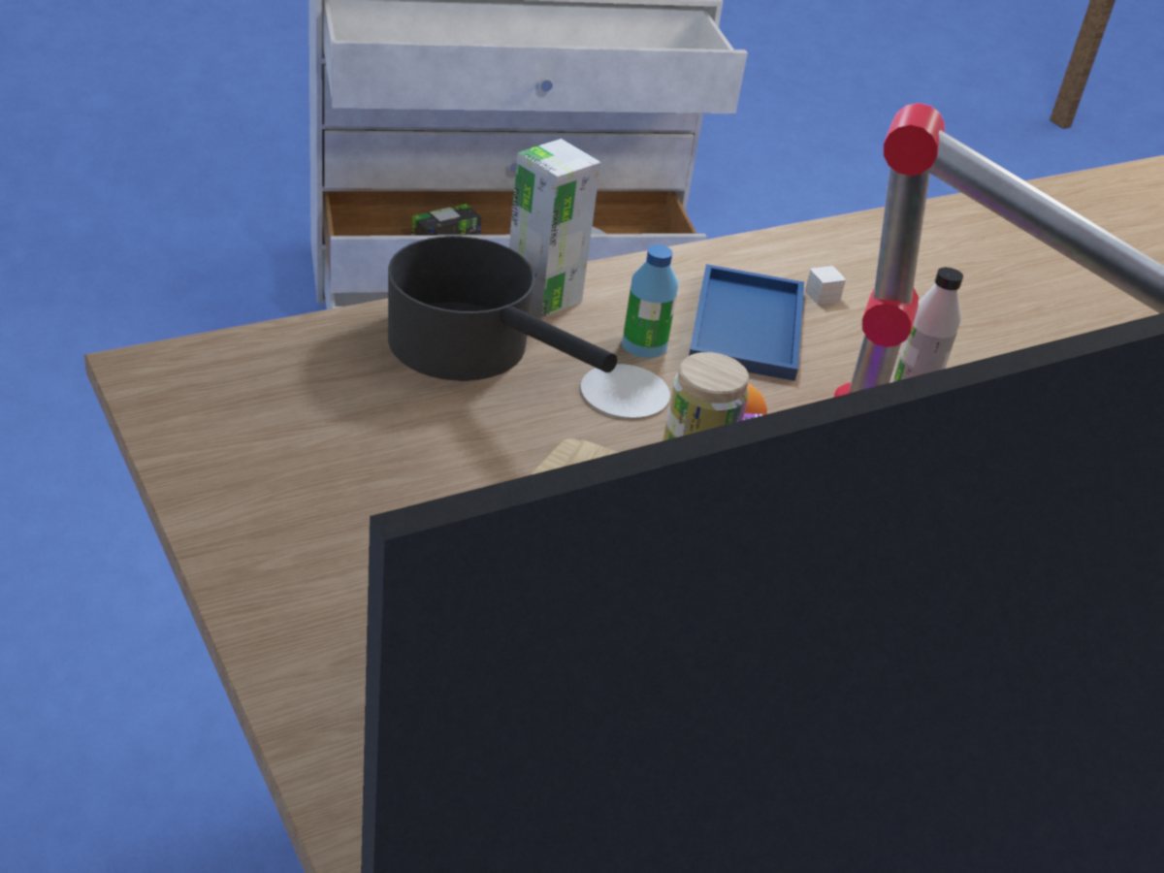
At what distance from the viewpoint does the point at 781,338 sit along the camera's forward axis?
1.748 m

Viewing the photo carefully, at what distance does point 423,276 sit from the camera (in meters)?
1.689

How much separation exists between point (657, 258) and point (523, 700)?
0.871m

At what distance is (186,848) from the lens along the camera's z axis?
201.4cm

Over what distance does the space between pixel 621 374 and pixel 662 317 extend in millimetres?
84

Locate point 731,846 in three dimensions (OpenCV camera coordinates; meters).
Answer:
(0.117, 0.319, 1.084)

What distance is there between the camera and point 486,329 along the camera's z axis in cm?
156.7

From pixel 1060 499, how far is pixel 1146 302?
46.7cm

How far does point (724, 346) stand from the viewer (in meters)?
1.718

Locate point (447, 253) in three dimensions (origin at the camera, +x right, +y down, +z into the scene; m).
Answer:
(-0.163, -0.221, 1.685)

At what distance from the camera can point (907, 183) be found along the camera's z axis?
142.6cm

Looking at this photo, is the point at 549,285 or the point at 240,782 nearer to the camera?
the point at 549,285

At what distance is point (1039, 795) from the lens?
4.396ft

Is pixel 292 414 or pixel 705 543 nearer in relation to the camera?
pixel 705 543

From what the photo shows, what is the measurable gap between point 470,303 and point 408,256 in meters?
0.112

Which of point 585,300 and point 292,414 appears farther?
point 585,300

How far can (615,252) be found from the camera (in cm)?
301.0
